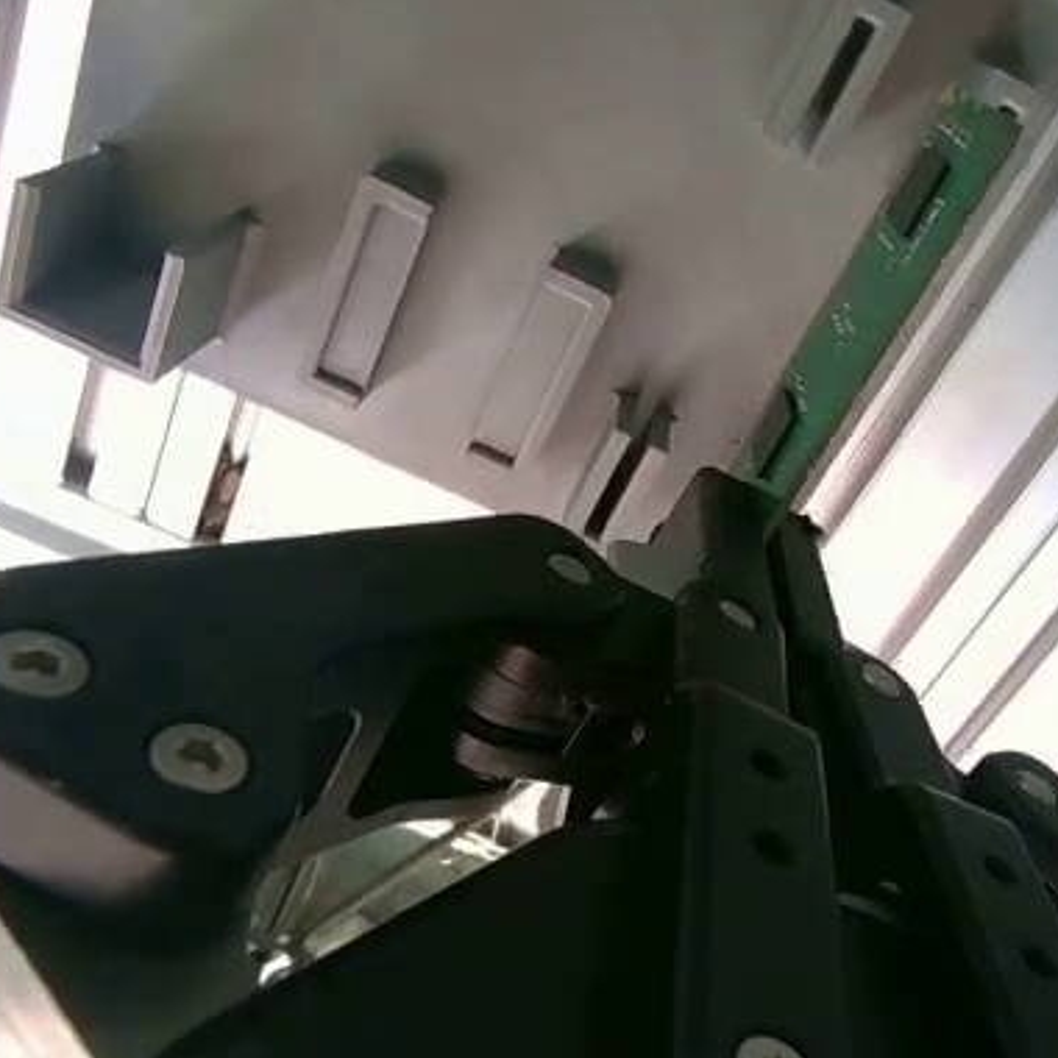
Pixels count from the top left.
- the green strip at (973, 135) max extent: 6.0 cm
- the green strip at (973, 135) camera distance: 14.9 cm
